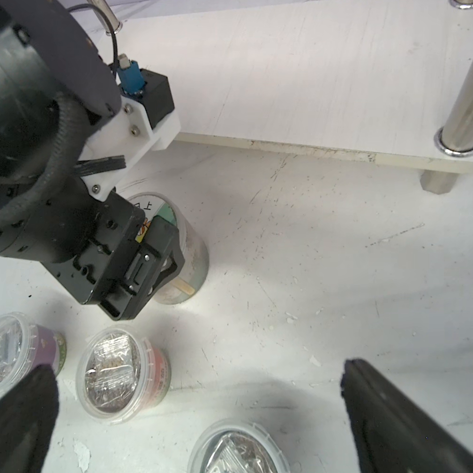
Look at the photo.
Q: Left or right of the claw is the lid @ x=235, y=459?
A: right
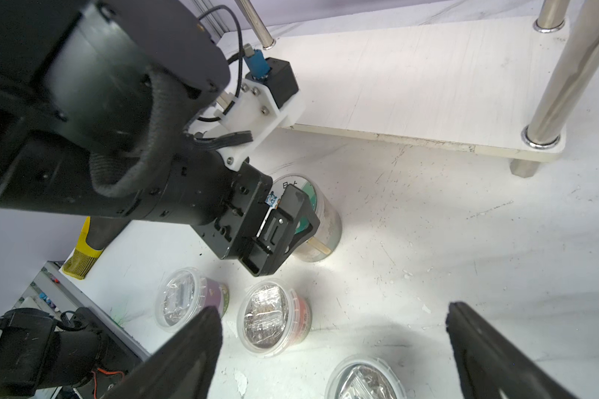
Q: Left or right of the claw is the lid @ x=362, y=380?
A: right
